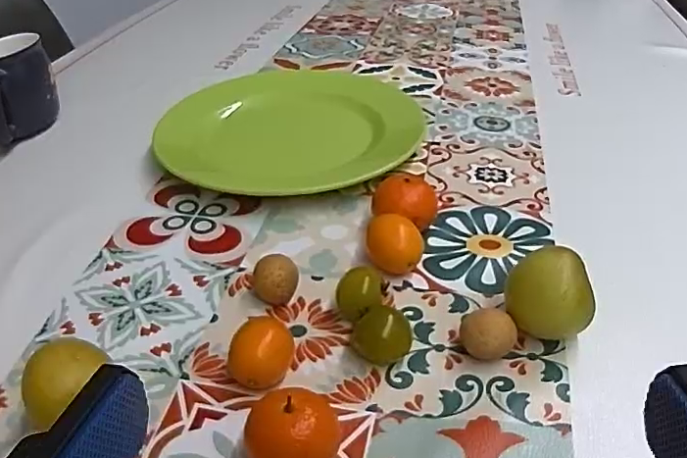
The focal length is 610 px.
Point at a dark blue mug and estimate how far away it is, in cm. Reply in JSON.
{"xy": [15, 100], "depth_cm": 47.1}
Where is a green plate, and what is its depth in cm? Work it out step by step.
Position in the image: (270, 130)
Opposite edges: (154, 133), (423, 133)
Size in the image = 423 − 154 = 269 px
True size ≈ 21.7 cm
Distance from the camera = focal length × true size ÷ size in the image = 610 × 21.7 ÷ 269 = 49.2 cm
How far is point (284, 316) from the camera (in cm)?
32.2
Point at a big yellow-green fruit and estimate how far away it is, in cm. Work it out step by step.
Position in the image: (548, 294)
Opposite edges: (533, 252), (562, 339)
Size in the image = √((562 − 533)² + (339 − 252)²) = 92 px
True size ≈ 4.6 cm
Distance from the camera = focal length × true size ÷ size in the image = 610 × 4.6 ÷ 92 = 30.5 cm
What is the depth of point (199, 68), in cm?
64.6
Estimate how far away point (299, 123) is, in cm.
51.0
